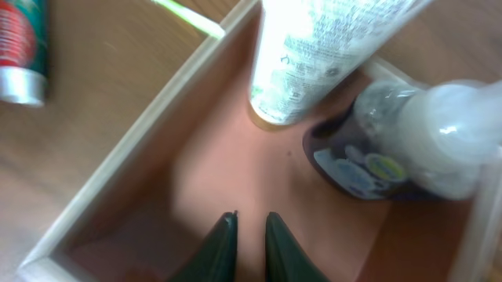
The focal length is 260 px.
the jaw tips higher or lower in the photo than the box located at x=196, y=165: lower
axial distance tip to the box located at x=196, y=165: 12 centimeters
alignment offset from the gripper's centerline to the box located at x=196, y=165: left 4 centimeters, down 4 centimeters
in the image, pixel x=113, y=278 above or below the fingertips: below
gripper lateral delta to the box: left 4 centimeters
